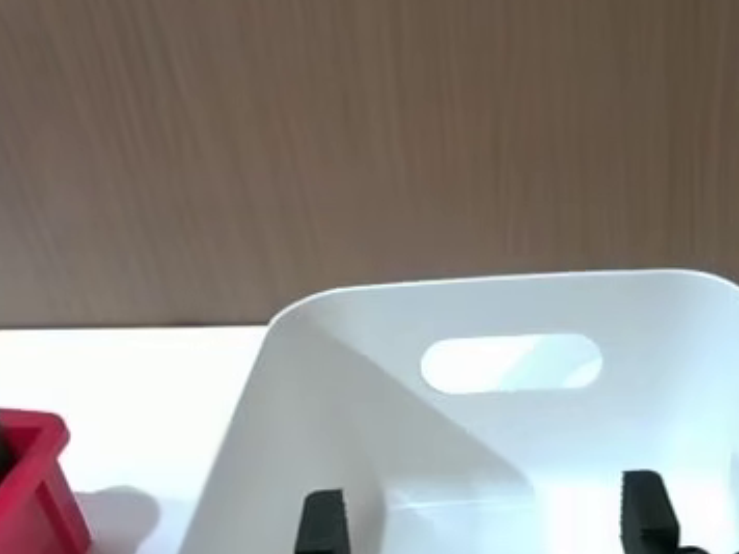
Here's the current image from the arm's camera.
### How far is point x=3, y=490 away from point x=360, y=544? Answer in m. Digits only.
0.151

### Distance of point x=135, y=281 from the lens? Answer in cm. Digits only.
55.2

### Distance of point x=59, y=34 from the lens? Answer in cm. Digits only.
46.5

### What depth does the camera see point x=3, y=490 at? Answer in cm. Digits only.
34.9

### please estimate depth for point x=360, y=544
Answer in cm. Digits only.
38.0

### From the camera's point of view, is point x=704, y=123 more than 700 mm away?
no

